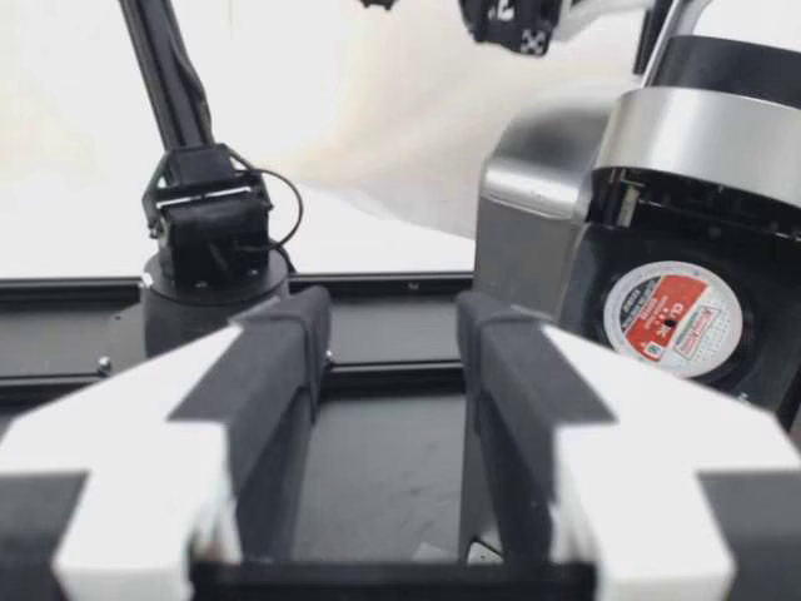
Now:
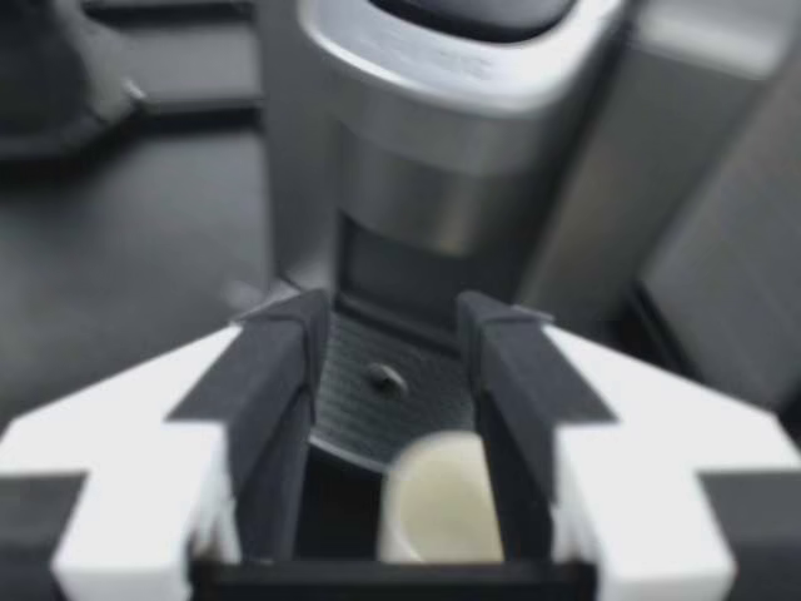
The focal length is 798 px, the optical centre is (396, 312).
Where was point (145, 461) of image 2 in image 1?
on the gripper
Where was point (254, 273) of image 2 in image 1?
[447, 538]
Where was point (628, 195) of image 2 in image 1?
out of view
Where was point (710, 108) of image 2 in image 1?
out of view
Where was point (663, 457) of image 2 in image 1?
on the gripper
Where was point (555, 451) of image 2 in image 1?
on the gripper
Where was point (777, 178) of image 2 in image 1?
out of view
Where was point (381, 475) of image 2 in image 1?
out of view
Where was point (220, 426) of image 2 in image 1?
on the gripper
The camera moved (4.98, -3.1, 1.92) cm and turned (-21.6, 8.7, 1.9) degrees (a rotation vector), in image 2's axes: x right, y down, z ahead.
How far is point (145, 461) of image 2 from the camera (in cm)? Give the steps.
Match in image 1: it moves with the camera, so can't triangulate
Estimated depth ≈ 6.5 cm
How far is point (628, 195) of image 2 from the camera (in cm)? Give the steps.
Match in image 1: out of view, so can't triangulate
Estimated depth ≈ 37.9 cm
